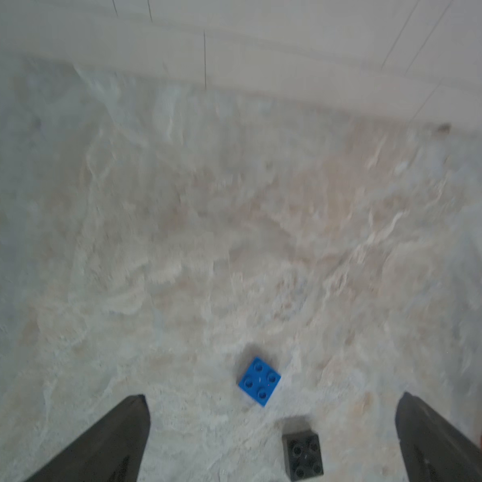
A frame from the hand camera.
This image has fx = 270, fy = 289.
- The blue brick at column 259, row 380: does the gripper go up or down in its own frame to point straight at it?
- Down.
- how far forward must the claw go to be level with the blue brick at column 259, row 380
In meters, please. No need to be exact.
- 0.11 meters.
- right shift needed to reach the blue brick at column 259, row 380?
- No.
